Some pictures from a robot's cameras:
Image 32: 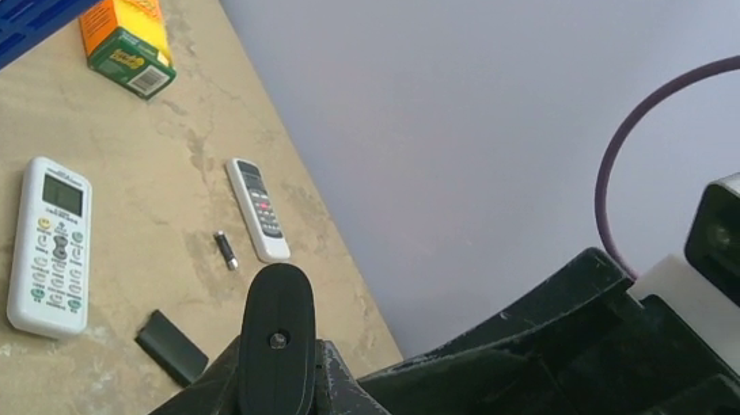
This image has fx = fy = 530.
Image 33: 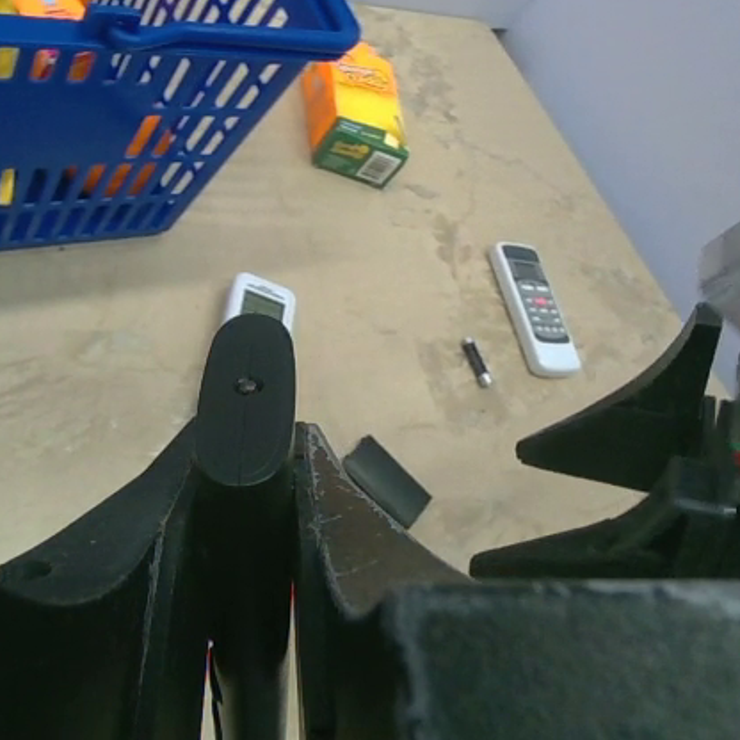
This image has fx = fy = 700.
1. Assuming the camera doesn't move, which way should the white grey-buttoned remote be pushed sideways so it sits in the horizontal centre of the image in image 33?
left
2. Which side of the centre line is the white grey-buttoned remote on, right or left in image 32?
left
